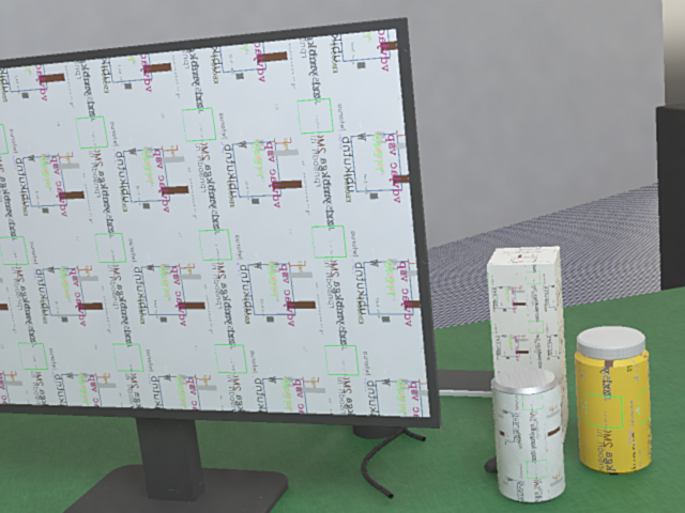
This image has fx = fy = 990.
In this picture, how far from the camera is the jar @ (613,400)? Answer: 38.8 in
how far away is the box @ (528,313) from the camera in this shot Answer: 42.2 in
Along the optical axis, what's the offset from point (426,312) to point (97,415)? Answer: 5.7 in
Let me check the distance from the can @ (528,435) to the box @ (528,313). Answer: 6.5 in
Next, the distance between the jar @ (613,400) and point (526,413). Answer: 4.1 in
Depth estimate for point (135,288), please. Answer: 38.3 in
